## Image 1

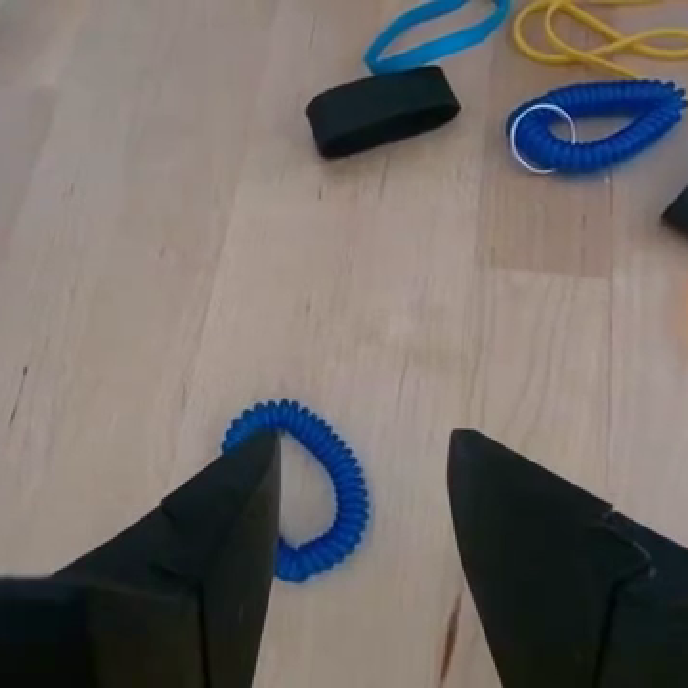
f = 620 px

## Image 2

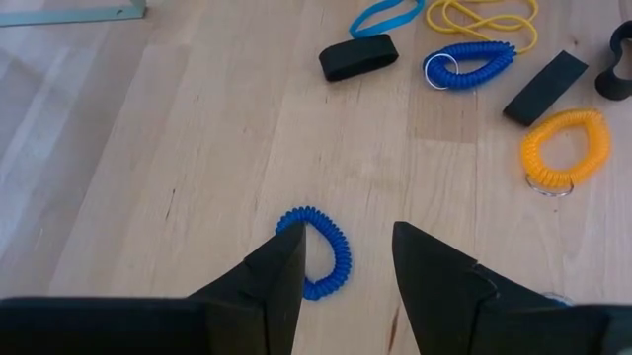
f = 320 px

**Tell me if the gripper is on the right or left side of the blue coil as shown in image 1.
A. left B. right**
A

